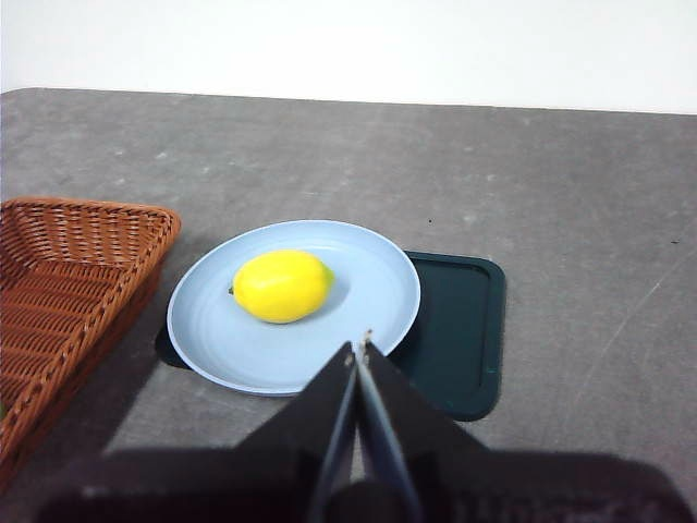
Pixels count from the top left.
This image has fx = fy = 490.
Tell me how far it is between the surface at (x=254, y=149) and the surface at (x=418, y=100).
262 millimetres
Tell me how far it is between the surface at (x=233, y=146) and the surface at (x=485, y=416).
494 millimetres
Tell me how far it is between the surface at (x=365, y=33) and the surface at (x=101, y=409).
584 millimetres
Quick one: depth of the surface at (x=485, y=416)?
333 millimetres
